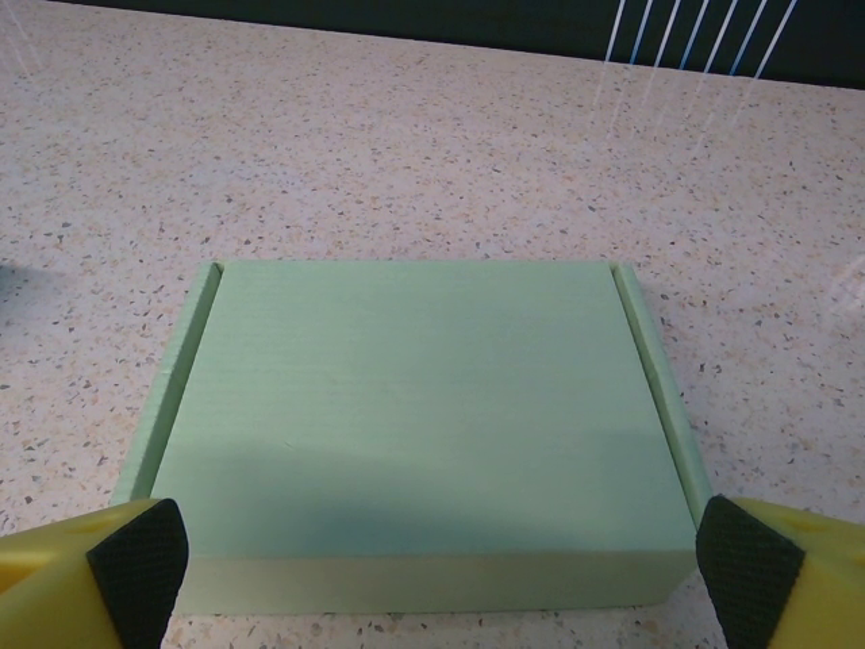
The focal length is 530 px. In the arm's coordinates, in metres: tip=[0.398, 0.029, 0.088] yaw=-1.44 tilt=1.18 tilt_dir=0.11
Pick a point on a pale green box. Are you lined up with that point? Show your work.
Pale green box: at (373, 436)
Going straight down, the gripper lands at: (429, 626)
Gap right in the image ≈ -0.017 m
Gap up in the image ≈ 0.039 m
Image right, in the arm's axes = (cos(yaw), sin(yaw)) = (cos(-1.44), sin(-1.44)) = (0.130, -0.991)
Image up, in the arm's axes = (-sin(yaw), cos(yaw)) = (0.991, 0.130)
Move = gap right * image right + gap up * image up = -0.017 * (0.130, -0.991) + 0.039 * (0.991, 0.130) = (0.036, 0.022) m
Target = tip + move = (0.398, 0.029) + (0.036, 0.022) = (0.434, 0.051) m
Distance to move = sqrt(0.036^2 + 0.022^2) = 0.042 m
Lined up (within 0.02 m)? 0.042 >= 0.02, so no
